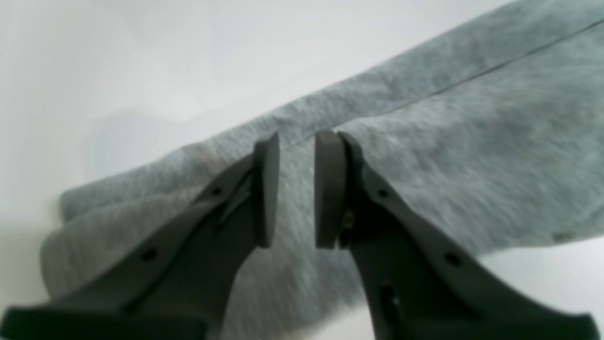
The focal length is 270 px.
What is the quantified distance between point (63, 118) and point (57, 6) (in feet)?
0.287

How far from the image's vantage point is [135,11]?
187mm

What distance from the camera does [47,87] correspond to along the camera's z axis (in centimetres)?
18.5

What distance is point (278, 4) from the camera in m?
0.174

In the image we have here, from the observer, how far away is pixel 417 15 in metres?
0.163

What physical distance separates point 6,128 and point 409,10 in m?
0.281

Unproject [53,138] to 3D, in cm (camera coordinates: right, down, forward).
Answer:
(-16.7, -2.1, 17.8)

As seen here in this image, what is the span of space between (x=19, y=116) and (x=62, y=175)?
5.8 cm

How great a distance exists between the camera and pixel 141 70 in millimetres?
178

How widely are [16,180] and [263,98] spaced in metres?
0.177

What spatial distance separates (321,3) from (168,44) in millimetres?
106

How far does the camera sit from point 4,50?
0.192 meters

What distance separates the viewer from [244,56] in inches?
6.70

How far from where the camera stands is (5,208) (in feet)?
0.575

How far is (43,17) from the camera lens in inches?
7.60

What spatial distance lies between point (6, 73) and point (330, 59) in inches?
9.14

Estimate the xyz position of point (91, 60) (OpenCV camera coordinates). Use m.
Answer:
(-0.145, -0.075, 0.184)

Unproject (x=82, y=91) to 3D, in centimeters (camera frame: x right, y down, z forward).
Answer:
(-14.8, -5.3, 18.1)
